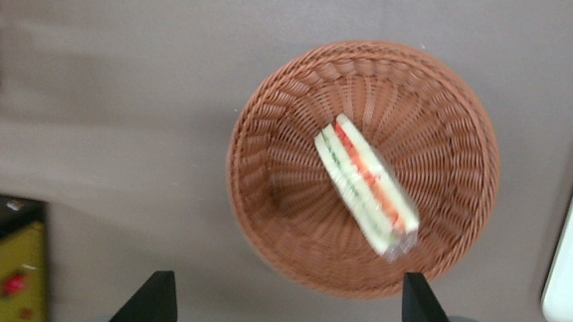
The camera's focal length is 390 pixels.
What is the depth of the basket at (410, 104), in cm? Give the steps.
True size: about 28.9 cm
Opposite edges: (228, 169), (498, 169)
Size in pixels = 498 - 228 = 270 px
Distance from the camera = focal length * true size / size in pixels = 390 * 28.9 / 270 = 41.7 cm
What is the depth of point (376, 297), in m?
0.451
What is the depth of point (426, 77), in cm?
39.5
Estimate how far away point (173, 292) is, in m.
0.151
